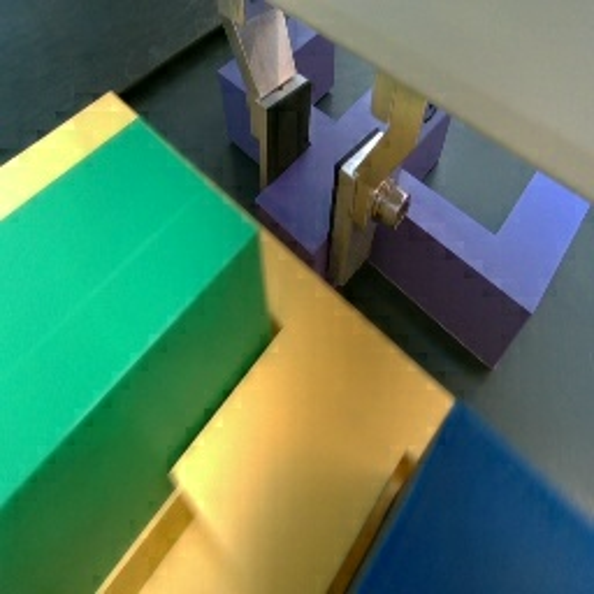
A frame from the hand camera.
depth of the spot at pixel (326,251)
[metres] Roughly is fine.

About 0.13 metres from the camera.

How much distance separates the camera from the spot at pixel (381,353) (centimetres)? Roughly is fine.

8 centimetres or so.

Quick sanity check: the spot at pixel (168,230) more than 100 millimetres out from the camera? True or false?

false

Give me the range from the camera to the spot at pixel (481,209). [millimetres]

174 millimetres.

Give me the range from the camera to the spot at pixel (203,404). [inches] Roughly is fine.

Close to 3 inches.

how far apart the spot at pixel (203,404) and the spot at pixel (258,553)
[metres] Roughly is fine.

It comes to 0.02 metres.

